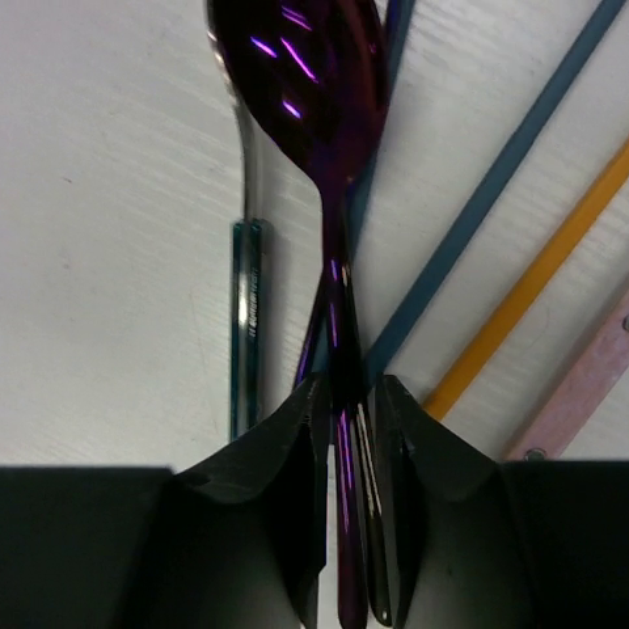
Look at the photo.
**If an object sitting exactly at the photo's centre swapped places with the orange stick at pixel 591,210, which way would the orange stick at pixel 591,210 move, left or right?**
Left.

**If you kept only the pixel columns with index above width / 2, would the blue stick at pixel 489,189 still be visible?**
Yes.

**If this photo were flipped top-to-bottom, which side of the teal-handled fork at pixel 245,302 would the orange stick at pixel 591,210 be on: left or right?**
Right.

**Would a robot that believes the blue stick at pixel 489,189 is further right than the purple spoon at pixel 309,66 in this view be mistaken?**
No.

